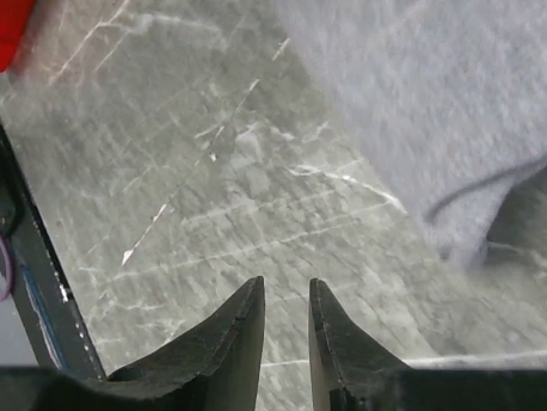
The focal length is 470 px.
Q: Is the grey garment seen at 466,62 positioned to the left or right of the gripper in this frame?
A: right
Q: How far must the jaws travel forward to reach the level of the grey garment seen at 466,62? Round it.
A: 10 centimeters
